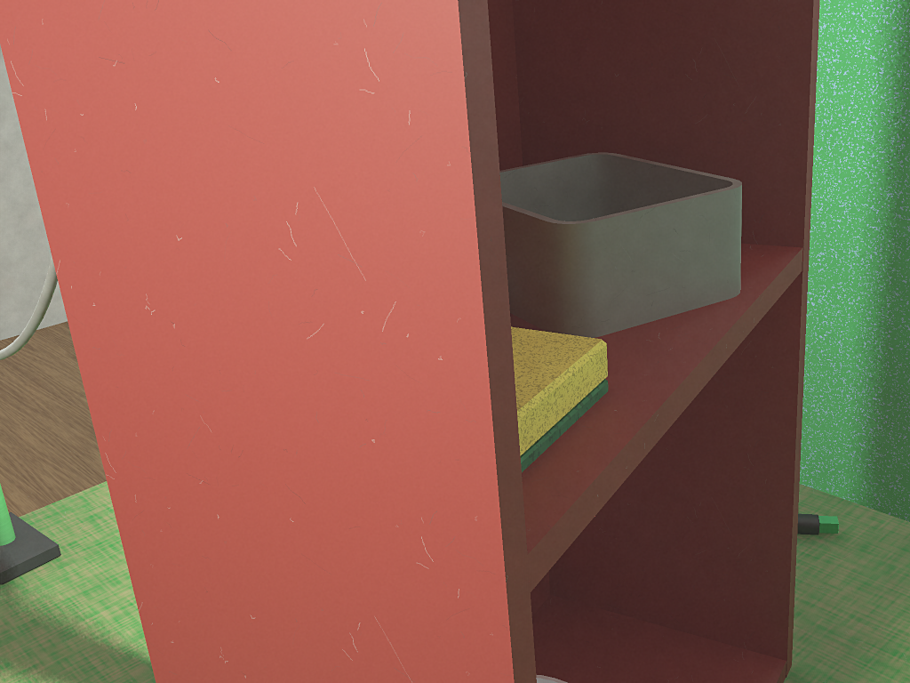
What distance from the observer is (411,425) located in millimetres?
306

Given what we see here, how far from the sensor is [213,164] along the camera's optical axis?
0.311 meters

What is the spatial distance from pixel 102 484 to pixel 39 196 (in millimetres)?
768

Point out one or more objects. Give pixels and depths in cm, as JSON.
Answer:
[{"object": "bin", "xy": [618, 249], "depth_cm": 47.9}]

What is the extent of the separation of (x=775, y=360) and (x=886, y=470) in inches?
21.60

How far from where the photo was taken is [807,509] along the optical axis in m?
0.903

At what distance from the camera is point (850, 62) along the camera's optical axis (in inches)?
38.54

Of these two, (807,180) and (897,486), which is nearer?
(807,180)

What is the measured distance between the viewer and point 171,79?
30.7 cm

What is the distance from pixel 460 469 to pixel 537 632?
19.27 inches

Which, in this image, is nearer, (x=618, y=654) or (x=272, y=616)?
(x=272, y=616)

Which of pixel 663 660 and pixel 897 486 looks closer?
pixel 663 660

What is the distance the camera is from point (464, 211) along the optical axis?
26.8cm

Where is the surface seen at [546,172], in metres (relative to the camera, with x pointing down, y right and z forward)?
(-0.101, 0.055, 0.601)

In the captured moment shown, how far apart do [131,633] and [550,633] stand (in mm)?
344

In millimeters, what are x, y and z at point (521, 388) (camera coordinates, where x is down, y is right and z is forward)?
(18, 25, 382)

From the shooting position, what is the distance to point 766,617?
2.285 ft

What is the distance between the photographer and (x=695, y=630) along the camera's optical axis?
73.3cm
